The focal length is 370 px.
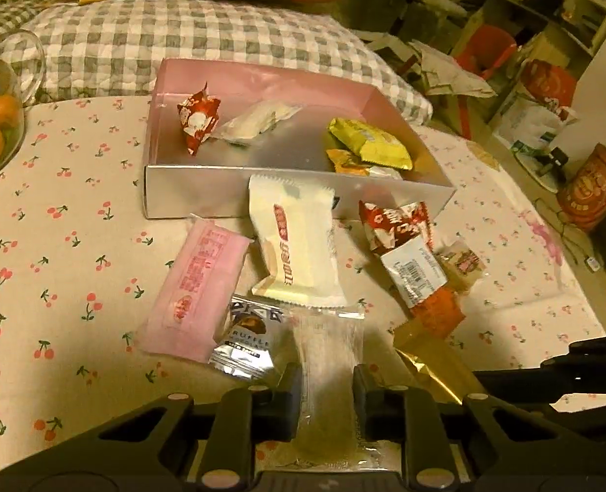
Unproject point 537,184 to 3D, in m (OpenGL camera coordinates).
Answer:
(1.043, 0.305, -1.378)

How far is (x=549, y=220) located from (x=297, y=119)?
1.246 metres

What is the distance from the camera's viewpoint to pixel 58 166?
0.845 ft

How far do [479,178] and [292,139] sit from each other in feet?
0.854

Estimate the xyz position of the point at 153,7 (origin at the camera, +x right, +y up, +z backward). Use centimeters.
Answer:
(-19.9, 31.8, -37.2)

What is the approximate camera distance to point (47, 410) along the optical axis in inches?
5.67

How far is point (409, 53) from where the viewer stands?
1.732m

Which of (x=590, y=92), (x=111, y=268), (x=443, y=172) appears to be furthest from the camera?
(x=590, y=92)

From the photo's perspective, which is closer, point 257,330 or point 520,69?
point 257,330

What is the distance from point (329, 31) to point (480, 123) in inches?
59.24

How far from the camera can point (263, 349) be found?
0.186 meters

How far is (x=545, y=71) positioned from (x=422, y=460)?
72.83 inches

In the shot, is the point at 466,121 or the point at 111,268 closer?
the point at 111,268

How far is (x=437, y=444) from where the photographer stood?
0.212 ft

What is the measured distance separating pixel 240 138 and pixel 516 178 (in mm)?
1416

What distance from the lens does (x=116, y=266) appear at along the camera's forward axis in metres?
0.215

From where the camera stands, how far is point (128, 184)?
263mm

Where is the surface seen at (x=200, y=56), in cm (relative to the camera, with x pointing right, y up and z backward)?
(-11.6, 21.3, -35.7)

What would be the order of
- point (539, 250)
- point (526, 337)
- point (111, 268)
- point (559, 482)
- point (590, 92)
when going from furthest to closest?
point (590, 92), point (539, 250), point (526, 337), point (111, 268), point (559, 482)

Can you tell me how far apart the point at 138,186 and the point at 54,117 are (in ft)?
0.519

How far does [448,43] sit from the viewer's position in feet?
6.348

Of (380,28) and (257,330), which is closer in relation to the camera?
(257,330)

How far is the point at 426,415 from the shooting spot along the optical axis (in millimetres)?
80
